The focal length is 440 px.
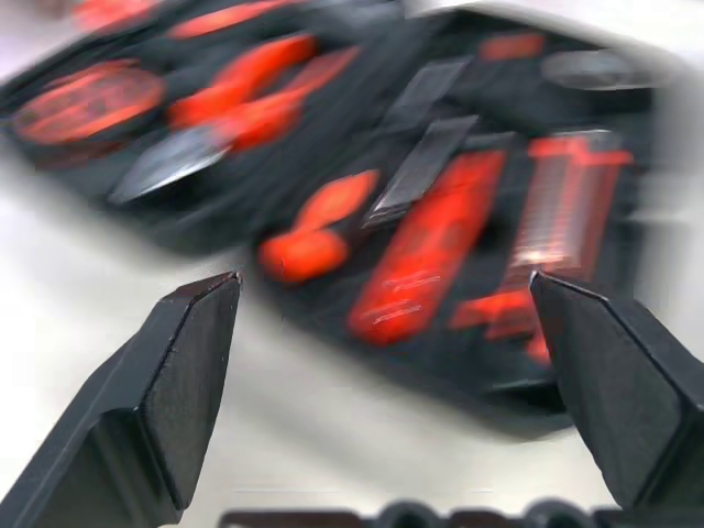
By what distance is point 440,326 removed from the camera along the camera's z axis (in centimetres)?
14.2

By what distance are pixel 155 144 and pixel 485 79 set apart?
169 millimetres

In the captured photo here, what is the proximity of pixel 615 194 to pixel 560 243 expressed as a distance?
4.3cm

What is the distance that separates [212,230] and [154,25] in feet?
0.49

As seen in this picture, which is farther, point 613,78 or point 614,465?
point 613,78

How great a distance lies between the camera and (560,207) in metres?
0.18

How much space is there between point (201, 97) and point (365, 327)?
137 mm

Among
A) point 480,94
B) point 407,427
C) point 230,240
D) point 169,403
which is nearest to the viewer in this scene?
point 169,403

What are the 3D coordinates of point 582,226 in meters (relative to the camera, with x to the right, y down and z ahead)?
(0.091, -0.016, 0.171)

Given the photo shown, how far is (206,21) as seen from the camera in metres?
0.24

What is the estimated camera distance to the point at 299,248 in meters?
0.16

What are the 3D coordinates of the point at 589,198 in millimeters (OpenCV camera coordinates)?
(99, -28, 180)

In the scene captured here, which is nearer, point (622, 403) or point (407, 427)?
point (622, 403)

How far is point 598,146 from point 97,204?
0.716 ft

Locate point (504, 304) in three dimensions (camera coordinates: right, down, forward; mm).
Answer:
(54, 14, 154)

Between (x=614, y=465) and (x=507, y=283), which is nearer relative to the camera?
(x=614, y=465)

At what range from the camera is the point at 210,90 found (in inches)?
8.03

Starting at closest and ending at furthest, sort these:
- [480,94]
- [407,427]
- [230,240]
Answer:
1. [407,427]
2. [230,240]
3. [480,94]

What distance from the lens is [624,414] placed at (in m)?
0.07

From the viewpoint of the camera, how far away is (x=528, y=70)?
0.24 meters

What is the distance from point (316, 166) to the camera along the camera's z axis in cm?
17.9

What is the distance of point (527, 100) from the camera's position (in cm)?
22.2

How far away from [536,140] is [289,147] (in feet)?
0.39
